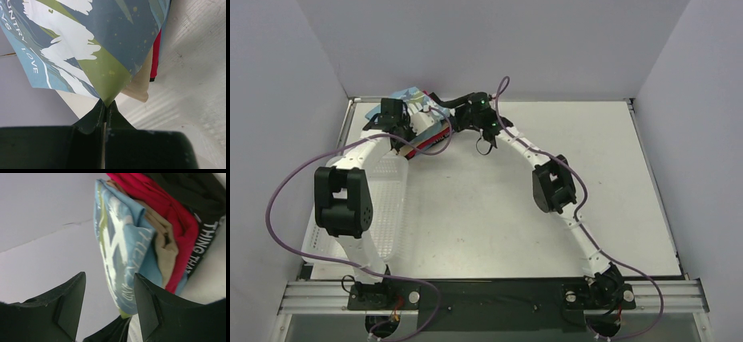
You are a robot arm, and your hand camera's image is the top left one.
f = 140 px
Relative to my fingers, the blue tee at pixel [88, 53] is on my left.
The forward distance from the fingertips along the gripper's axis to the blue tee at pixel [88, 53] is 0.3 in.
